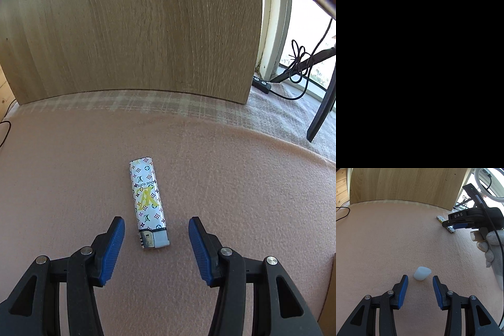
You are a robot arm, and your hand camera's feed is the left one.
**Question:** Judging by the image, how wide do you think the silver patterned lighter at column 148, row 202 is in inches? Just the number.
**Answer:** 0.9

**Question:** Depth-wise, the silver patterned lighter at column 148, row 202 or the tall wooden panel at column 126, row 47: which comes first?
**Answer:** silver patterned lighter

